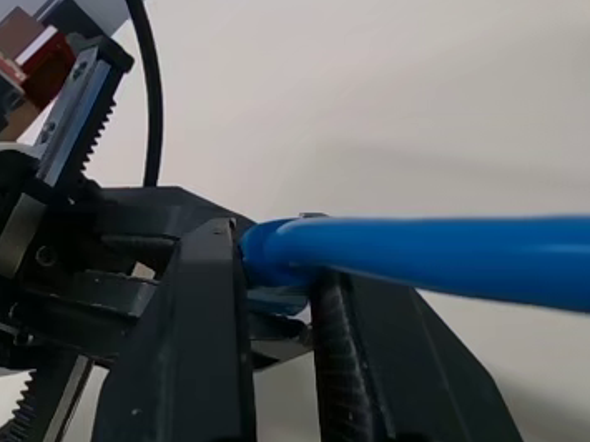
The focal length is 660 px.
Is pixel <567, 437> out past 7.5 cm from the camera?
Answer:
yes
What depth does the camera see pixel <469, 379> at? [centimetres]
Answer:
7.0 cm
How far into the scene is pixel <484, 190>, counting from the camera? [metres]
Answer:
0.238 m
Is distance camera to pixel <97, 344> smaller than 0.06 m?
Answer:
no
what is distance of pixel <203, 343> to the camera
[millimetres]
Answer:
66 mm
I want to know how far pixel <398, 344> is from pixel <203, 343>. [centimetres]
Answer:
2.0 cm
